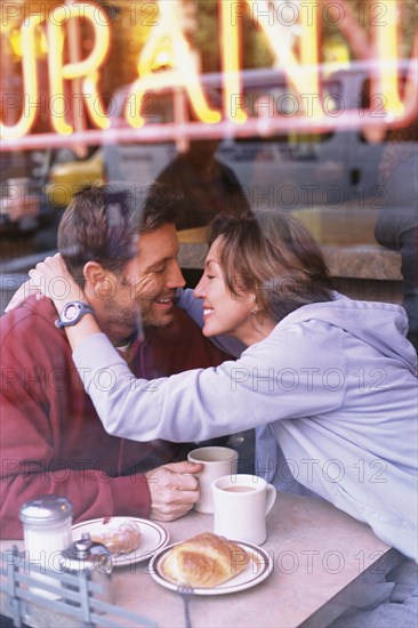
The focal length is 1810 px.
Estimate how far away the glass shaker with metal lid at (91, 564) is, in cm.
262.6
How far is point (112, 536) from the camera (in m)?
2.721
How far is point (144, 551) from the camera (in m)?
2.730
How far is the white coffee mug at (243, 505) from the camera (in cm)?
272.4
